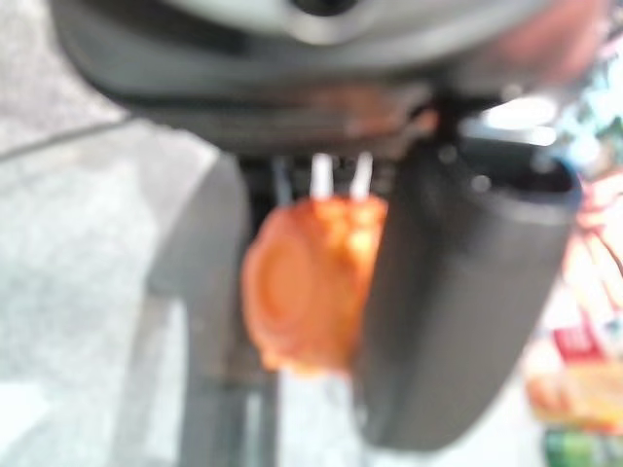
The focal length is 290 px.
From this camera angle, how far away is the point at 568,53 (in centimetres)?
4.3

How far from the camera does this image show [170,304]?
0.159 m

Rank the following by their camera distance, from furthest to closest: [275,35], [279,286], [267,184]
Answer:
[267,184] → [279,286] → [275,35]

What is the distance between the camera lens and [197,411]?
14.9cm

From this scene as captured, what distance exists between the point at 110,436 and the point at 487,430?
1.109 ft

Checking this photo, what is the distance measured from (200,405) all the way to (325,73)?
165mm

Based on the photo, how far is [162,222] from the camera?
0.173 meters

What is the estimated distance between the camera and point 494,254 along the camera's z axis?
0.041m

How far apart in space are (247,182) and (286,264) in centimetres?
4.7

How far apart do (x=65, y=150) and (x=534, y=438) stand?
481 millimetres

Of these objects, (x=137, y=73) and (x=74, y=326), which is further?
(x=74, y=326)

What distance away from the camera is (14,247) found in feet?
0.421

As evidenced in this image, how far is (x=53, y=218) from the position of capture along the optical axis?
0.141 metres

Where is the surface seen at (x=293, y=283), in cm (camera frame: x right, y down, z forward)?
(-1.1, 1.3, 9.8)

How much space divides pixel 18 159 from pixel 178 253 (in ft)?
0.275

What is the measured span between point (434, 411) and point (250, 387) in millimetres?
132

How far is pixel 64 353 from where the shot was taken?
12.8cm

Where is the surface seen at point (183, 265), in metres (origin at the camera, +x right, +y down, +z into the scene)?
(-0.082, 0.012, 0.170)

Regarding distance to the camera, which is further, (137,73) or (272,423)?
(272,423)

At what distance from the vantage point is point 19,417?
0.112 metres

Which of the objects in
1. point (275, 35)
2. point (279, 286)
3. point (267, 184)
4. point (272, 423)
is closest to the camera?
point (275, 35)

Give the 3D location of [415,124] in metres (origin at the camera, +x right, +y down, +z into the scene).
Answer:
(0.017, -0.023, 0.057)

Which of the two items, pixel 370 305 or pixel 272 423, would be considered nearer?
pixel 370 305
